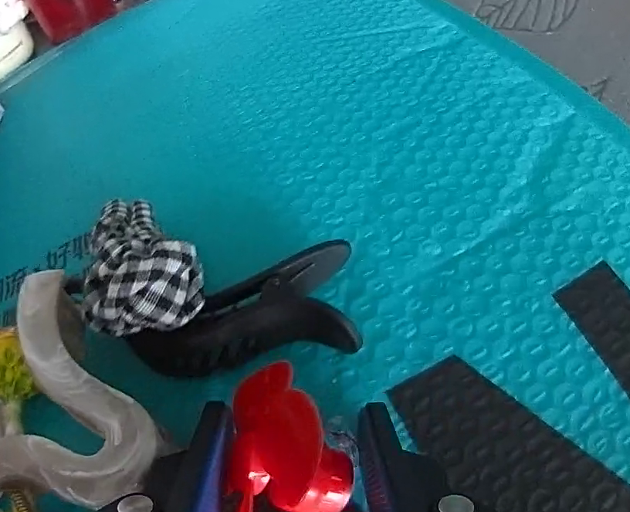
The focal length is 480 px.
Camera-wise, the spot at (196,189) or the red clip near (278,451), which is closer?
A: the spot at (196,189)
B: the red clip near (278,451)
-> B
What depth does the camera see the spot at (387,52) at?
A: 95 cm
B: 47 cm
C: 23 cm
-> C
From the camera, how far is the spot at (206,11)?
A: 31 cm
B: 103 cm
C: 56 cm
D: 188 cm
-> A
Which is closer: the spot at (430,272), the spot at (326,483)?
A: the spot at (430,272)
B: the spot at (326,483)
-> B
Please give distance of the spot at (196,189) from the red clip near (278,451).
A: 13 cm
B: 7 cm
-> A
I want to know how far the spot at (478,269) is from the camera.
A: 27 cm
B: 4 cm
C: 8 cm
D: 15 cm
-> D
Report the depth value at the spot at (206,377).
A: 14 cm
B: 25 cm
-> A
